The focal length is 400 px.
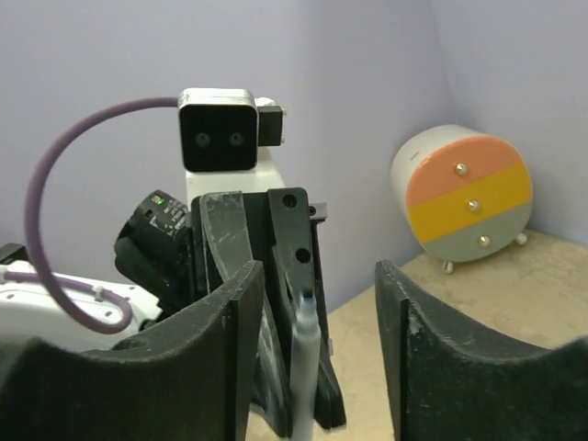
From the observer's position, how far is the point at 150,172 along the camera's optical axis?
696 mm

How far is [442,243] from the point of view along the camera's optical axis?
2.400 feet

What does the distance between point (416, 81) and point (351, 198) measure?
0.283 meters

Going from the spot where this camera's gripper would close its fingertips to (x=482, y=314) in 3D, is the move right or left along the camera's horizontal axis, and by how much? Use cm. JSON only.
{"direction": "right", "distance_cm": 31.3}

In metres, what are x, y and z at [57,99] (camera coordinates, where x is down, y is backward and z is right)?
(-0.184, -0.630, -0.360)

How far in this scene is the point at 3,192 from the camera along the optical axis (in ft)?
2.089

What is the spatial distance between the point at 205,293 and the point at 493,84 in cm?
74.4

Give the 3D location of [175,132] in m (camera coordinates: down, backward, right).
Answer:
(-0.150, -0.694, -0.200)

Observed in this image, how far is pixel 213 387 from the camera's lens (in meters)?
0.079

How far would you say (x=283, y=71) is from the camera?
731mm

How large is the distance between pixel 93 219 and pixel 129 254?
1.484 feet

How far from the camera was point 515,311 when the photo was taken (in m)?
0.625

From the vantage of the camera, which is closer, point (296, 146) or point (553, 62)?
point (553, 62)

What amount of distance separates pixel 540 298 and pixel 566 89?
344 millimetres

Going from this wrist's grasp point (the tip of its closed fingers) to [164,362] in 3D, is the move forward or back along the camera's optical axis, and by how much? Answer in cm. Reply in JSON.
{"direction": "back", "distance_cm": 9.2}

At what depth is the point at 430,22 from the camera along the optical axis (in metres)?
0.799

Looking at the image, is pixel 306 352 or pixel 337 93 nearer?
pixel 306 352

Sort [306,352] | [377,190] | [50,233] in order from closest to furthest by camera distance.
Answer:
[306,352]
[50,233]
[377,190]

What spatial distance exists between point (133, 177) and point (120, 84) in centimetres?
14.9

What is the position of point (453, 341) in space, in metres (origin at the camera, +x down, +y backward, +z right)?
(0.022, -0.071, 0.029)

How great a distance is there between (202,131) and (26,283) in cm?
26.8

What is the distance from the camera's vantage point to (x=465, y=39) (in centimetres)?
75.1

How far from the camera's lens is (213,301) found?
10.2 centimetres

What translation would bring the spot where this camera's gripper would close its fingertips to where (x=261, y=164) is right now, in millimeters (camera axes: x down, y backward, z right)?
(-51, -90, -29)

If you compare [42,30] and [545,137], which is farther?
[545,137]

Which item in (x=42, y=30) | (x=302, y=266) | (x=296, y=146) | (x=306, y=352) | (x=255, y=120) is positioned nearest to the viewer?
(x=306, y=352)

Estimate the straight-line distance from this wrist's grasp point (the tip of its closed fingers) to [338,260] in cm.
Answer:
72.4
